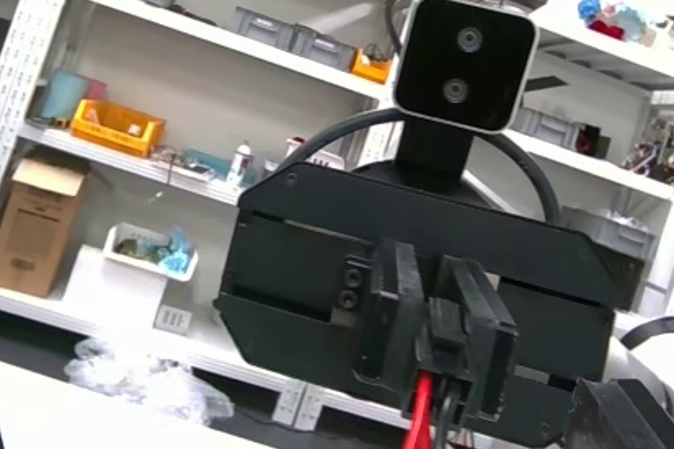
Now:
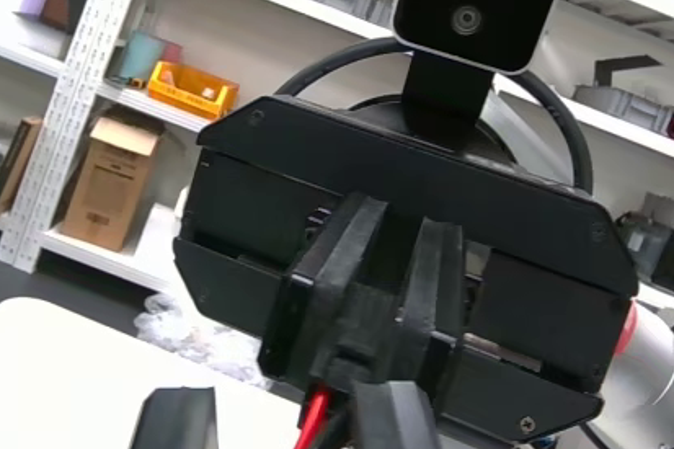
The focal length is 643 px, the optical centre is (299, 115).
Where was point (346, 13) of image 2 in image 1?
[270, 46]
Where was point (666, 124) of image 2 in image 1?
[574, 140]
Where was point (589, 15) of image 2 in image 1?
hidden
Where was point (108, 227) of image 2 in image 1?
[34, 273]
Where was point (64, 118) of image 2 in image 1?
out of view
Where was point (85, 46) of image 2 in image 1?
[5, 87]
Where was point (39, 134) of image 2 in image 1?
out of view
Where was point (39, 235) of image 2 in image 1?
out of view
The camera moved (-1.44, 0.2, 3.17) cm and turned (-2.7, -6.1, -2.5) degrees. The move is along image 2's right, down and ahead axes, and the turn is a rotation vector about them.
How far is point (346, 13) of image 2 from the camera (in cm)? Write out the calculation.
In image 1: (270, 46)
Lens distortion: small
With the camera's turn undone = (270, 46) rotated by (2.7, 6.1, 2.5) degrees = (342, 15)
Shift in x = 342 - 346 = -4 px, too small to triangulate
Depth by eye ~ 216.8 cm
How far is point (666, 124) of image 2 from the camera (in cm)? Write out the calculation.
In image 1: (574, 140)
Lens distortion: small
With the camera's turn undone = (574, 140) rotated by (2.7, 6.1, 2.5) degrees = (658, 124)
Shift in x = 658 - 666 = -8 px, too small to triangulate
Depth by eye ~ 230.8 cm
